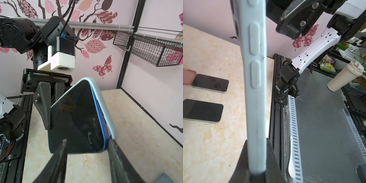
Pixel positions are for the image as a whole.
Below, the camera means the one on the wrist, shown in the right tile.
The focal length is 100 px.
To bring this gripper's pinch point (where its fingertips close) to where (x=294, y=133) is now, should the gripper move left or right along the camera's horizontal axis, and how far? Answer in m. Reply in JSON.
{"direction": "right", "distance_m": 0.097}

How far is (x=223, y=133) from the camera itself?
339mm

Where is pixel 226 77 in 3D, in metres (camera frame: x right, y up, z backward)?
(-0.241, 0.068, -0.474)

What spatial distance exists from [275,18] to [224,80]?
0.381 m

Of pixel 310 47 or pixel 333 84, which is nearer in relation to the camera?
pixel 310 47

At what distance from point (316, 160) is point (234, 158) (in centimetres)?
31.4

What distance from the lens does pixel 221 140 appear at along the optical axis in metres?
0.325

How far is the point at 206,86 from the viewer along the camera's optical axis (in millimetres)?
394

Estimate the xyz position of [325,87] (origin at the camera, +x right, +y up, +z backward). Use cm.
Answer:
(34.2, 2.8, -78.5)

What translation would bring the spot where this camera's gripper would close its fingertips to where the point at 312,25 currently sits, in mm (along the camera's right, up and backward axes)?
(74, 141, -71)

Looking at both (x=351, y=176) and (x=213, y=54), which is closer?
(x=351, y=176)

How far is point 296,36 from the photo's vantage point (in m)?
0.153

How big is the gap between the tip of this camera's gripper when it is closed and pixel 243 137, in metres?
0.307

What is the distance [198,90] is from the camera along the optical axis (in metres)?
0.376

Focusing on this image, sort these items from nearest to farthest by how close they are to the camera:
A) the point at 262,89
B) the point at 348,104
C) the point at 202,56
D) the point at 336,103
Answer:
the point at 262,89 → the point at 202,56 → the point at 336,103 → the point at 348,104

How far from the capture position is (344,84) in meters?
0.743

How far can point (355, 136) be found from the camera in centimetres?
62.7

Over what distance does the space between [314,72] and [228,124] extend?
0.723 meters

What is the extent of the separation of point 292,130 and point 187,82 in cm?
48.8

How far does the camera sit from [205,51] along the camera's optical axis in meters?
0.503

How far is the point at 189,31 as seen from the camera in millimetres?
536

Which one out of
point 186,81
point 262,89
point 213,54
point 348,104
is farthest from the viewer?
point 348,104

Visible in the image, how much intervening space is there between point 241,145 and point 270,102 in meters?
0.221

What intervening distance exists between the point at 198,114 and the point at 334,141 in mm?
594

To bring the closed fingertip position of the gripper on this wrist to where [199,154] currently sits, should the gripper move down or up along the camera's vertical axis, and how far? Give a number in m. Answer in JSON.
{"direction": "down", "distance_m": 0.130}

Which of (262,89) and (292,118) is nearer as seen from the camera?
(262,89)

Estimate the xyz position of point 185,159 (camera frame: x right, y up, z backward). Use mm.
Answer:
(-253, -182, -257)
